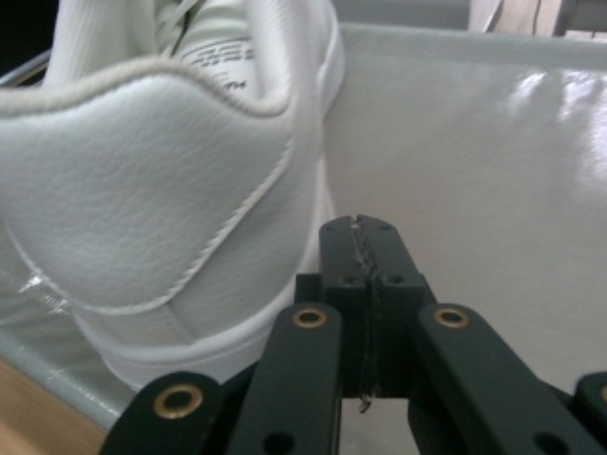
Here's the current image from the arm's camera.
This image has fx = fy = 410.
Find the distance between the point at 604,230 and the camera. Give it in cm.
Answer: 14.5 cm.
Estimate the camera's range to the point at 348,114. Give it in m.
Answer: Maybe 0.219 m.
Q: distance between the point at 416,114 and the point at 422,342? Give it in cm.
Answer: Straight line: 16.4 cm.
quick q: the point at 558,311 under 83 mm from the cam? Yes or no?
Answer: No
